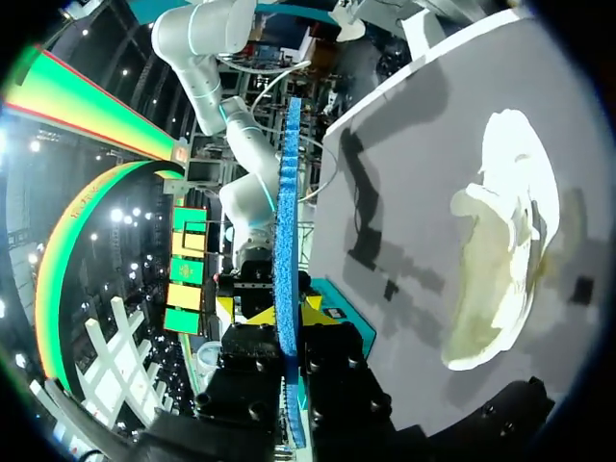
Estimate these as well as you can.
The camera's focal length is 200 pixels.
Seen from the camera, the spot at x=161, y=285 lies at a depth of 537 cm.
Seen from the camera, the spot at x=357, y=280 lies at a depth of 54 cm.
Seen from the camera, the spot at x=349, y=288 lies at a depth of 58 cm.
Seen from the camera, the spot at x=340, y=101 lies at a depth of 238 cm.
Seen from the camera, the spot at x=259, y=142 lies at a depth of 45 cm.
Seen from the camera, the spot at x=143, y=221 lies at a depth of 444 cm.
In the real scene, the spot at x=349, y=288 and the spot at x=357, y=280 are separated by 5 cm, point to point.
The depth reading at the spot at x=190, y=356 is 540 cm.
